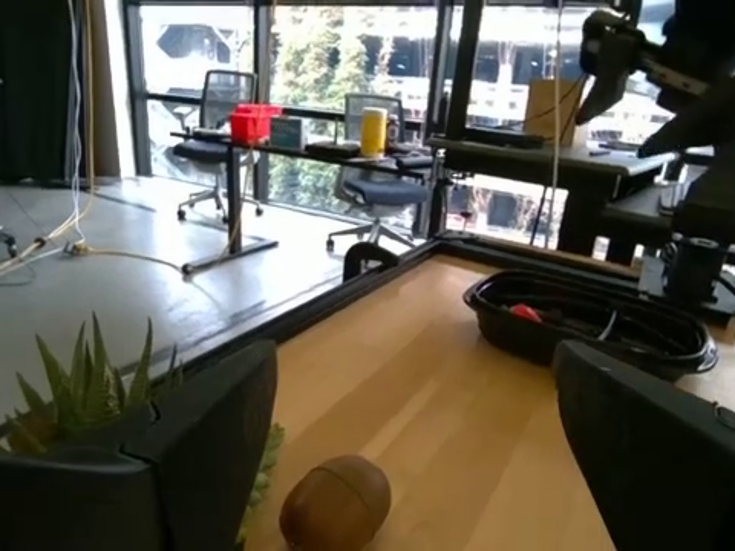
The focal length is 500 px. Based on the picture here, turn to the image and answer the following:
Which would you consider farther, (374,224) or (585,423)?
(374,224)

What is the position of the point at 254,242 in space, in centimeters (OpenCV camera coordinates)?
(-71.5, -20.8, 315.7)

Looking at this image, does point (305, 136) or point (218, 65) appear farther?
point (218, 65)

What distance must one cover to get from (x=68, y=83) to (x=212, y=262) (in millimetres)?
1900

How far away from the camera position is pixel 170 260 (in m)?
2.718

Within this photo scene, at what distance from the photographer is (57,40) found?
3373 millimetres

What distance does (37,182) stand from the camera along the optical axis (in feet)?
12.153

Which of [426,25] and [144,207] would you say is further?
[144,207]

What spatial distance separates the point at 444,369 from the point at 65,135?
396.7cm

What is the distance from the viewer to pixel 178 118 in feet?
12.241

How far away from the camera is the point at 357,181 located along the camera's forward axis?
2.849 metres

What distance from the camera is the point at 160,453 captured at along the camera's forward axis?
2.40 inches

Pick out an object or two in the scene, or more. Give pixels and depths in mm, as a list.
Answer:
- brown fruit [336, 502]: 257 mm

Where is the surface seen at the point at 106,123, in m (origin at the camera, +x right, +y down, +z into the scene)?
(-2.066, -1.205, 3.915)

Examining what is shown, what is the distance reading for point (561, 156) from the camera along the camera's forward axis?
1009 mm

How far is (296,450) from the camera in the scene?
35.1 cm

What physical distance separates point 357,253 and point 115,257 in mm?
2444

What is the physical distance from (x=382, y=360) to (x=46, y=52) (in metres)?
4.001
